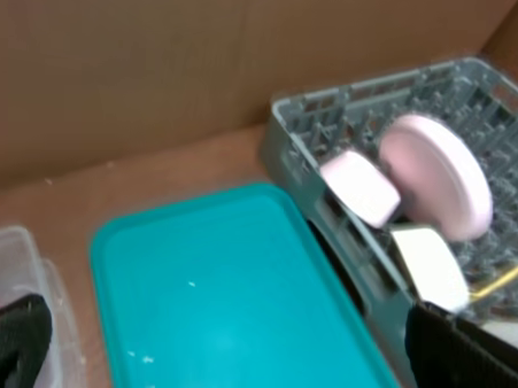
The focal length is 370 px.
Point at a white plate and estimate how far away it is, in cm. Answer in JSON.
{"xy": [437, 173], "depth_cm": 45.7}
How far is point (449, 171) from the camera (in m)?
0.437
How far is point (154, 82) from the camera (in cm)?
52.3
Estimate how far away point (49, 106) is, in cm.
48.5
